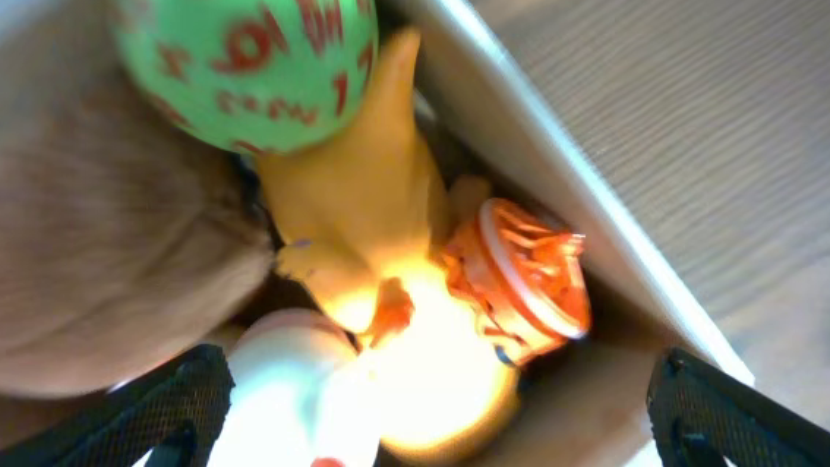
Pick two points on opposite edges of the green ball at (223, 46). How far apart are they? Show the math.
True size ≈ 6.0 cm
Edges: (119, 46), (376, 46)
Size in the image = 376 - 119 = 257 px
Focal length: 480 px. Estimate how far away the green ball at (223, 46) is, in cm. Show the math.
Depth = focal length · true size / size in the image = 480 · 6.0 / 257 = 11.2 cm
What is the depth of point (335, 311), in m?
0.14
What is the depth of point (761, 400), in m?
0.07
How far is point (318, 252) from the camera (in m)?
0.14
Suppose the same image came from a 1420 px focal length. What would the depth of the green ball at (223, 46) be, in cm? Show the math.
Depth = focal length · true size / size in the image = 1420 · 6.0 / 257 = 33.2 cm
